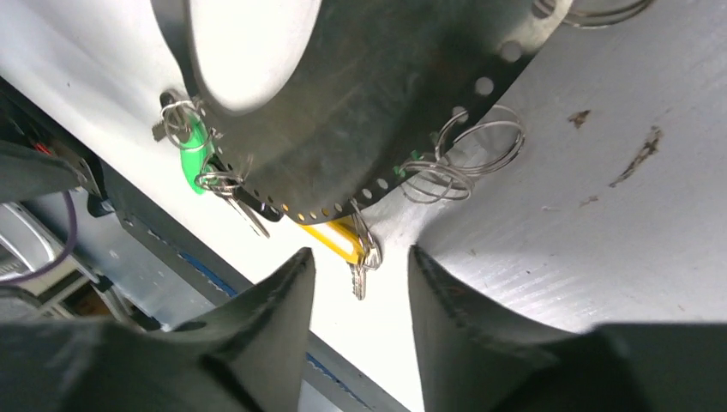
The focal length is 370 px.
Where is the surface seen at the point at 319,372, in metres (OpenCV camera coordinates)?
(-0.039, 0.144, 0.324)

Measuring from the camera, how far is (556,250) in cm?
11.2

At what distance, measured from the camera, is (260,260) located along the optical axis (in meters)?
0.24

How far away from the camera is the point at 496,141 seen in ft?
0.33

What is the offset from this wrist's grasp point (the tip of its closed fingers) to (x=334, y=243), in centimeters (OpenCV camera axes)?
(-1.2, -0.2, 2.0)

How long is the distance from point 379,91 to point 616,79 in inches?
2.24

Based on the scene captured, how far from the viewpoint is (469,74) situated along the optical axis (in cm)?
8.7

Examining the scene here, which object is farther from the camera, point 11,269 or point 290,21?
point 11,269

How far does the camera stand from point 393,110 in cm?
10.6

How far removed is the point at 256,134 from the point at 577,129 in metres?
0.11

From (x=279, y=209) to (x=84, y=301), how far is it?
2924mm

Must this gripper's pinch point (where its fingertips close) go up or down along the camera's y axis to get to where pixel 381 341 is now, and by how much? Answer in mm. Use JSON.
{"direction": "down", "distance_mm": 59}

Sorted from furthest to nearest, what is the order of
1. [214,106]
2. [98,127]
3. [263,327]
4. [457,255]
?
1. [98,127]
2. [214,106]
3. [457,255]
4. [263,327]

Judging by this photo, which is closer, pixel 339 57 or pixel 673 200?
pixel 673 200

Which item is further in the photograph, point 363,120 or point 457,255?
point 457,255

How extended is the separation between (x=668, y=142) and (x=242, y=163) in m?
0.15

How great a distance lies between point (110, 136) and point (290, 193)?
0.559 feet

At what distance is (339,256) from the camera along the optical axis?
18.2 cm

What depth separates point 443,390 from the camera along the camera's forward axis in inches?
3.41

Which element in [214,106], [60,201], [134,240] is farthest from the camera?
[60,201]

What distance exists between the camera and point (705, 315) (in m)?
0.10

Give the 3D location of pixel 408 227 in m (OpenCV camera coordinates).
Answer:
(0.017, 0.007, 0.142)

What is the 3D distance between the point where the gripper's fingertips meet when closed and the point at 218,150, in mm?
86

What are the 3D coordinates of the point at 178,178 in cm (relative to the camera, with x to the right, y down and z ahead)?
(-11.6, -1.9, 23.1)

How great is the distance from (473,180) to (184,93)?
0.14 meters

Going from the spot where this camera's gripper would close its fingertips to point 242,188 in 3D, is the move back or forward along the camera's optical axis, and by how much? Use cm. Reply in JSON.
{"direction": "forward", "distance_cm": 3.9}

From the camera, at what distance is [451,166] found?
4.44 inches
